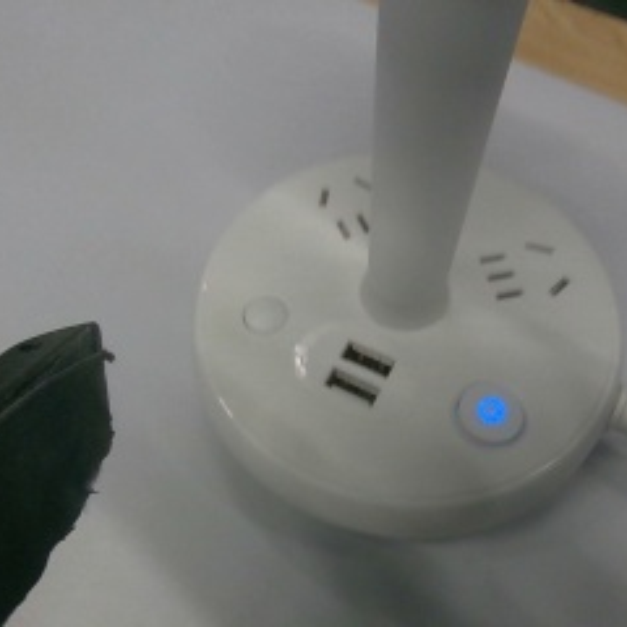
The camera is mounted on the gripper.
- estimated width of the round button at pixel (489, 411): 1.5 centimeters.
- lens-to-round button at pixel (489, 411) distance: 13.6 centimeters.
